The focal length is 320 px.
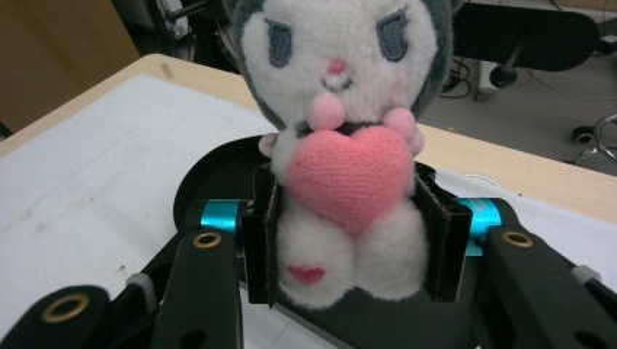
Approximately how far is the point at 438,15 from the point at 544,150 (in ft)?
4.54

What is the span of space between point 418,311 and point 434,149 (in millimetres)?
203

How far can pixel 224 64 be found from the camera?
138.0 centimetres

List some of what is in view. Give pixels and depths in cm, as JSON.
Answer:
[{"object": "plush doll", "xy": [342, 146], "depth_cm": 7.5}]

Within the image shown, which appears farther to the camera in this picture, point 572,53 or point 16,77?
point 16,77

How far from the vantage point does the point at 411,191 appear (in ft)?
0.28

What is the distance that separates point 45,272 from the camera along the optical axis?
301 millimetres

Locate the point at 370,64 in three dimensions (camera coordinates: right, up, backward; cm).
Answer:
(1.5, 2.7, -7.7)

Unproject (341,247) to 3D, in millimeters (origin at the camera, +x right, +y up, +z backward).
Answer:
(8, -18, -78)

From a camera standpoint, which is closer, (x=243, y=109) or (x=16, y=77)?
(x=243, y=109)

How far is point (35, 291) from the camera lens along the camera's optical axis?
0.29 metres

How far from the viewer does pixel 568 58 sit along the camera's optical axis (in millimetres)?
135

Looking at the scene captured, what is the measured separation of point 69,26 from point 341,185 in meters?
1.94

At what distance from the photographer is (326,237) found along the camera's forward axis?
0.08 metres

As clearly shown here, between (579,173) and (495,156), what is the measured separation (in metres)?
0.08

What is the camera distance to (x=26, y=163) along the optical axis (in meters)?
0.42

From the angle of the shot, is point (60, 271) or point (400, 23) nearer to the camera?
point (400, 23)

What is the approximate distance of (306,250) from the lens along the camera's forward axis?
7.7cm
